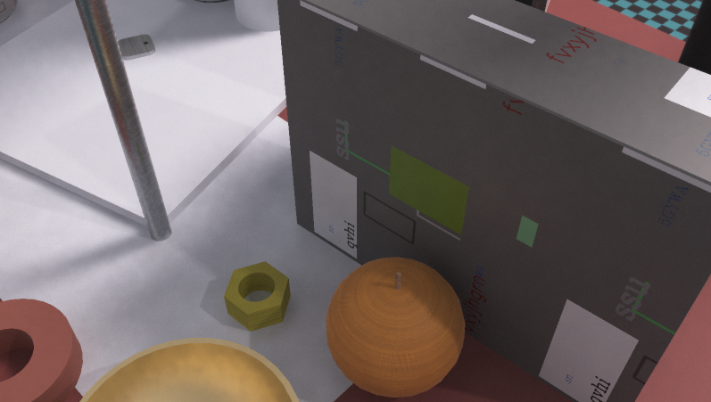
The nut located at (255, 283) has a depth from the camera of 40.1 centimetres.
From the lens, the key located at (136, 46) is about 56.0 centimetres away.
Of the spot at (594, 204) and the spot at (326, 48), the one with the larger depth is the spot at (326, 48).
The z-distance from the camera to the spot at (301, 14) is 32.4 centimetres.
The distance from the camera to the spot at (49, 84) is 53.1 centimetres.
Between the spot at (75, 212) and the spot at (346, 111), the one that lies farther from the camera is the spot at (75, 212).
